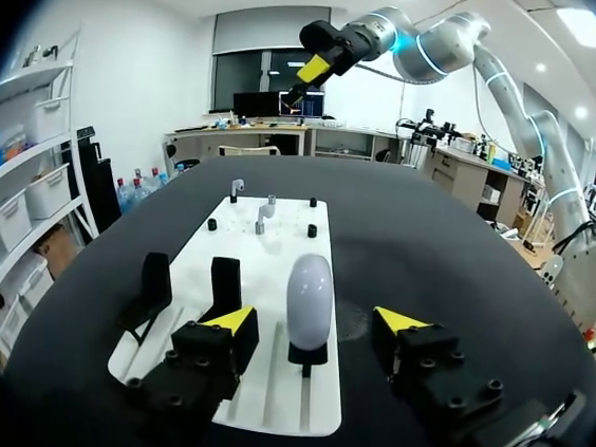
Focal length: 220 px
Point (276, 47) nearer to the lens than the earbud case at (310, 297)?
Answer: no
Is point (250, 194) out past 50 centimetres from the camera?
Answer: no
How far away from the viewer does point (134, 311) sit?
Answer: 11.1 centimetres
How far is point (454, 174) from where the picture was taken?
Answer: 142.9 centimetres
which is nearer, point (336, 327) or point (386, 134)
Answer: point (336, 327)
